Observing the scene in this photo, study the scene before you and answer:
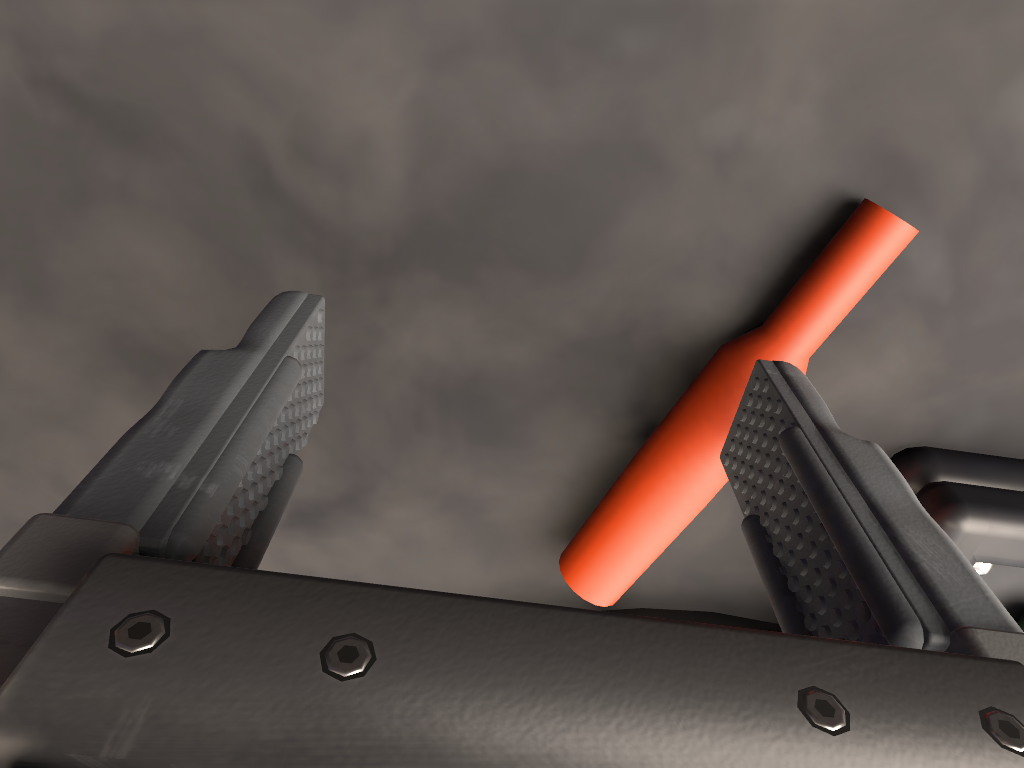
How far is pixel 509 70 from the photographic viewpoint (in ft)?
0.480

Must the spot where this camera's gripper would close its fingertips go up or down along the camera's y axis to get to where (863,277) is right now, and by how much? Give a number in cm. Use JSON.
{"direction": "up", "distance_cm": 2.4}

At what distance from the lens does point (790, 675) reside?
2.52 inches

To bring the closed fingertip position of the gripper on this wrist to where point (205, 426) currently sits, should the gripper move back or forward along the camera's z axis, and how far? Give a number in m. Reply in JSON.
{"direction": "back", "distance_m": 0.056}

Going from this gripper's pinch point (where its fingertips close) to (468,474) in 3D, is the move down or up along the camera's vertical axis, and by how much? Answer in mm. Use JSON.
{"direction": "down", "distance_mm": 28}

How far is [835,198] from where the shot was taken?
159 mm

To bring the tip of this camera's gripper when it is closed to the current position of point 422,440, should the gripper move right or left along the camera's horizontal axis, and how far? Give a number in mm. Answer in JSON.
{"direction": "left", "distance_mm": 32}

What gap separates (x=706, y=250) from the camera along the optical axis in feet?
0.546

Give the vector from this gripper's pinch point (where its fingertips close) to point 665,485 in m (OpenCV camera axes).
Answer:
(0.036, 0.028, 0.026)

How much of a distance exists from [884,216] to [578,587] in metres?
0.127

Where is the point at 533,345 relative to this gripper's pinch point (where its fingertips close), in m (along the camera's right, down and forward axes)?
(0.001, -0.010, 0.027)

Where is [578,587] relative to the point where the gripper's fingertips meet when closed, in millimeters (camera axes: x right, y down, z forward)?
(15, 61, 46)

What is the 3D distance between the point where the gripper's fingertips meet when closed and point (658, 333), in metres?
0.044

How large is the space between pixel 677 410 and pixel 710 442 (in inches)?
0.51

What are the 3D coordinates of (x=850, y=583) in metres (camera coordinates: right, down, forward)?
(0.052, 0.031, 0.103)

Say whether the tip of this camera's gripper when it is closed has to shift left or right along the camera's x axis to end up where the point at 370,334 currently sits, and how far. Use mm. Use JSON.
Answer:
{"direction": "left", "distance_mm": 43}

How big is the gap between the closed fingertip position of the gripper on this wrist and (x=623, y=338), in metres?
0.037

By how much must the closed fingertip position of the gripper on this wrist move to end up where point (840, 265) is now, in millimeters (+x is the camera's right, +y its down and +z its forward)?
(71, -27, 1)

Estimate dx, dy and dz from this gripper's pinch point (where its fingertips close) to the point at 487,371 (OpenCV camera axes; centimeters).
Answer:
(-1.2, -0.3, 3.2)

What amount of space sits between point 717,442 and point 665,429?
1.5 centimetres
